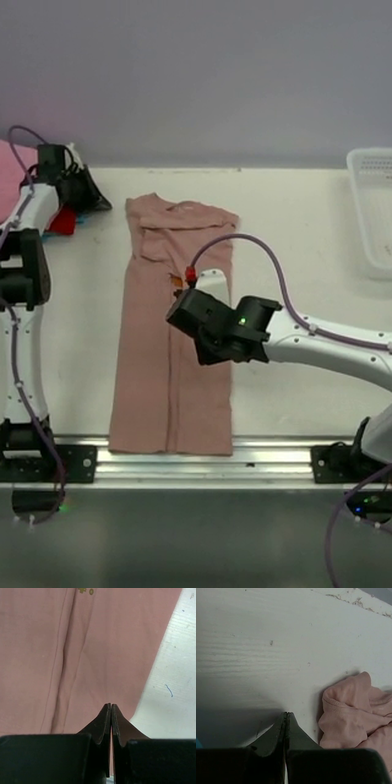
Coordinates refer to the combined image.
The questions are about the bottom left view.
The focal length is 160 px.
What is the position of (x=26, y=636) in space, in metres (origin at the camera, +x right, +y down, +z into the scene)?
(-0.104, -0.072, 0.245)

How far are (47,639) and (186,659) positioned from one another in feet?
0.680

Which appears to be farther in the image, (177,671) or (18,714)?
(18,714)

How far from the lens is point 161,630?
0.716 ft

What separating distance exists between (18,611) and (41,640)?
0.048 m

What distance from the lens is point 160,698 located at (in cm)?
25.0

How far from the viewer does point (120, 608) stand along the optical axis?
21.6cm

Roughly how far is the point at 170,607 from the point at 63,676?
0.182 metres

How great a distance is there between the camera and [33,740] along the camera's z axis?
3.5 centimetres

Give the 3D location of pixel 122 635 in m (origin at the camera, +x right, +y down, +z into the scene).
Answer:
(0.035, -0.072, 0.226)

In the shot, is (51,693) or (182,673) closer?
(182,673)

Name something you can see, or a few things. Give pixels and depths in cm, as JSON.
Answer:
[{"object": "t-shirt", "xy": [60, 649], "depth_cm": 24.2}]

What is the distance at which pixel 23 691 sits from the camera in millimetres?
273

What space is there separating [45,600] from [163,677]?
201mm

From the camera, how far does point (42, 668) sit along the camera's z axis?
25.5cm

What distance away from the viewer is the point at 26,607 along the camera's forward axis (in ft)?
0.761

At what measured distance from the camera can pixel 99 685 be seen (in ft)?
0.831
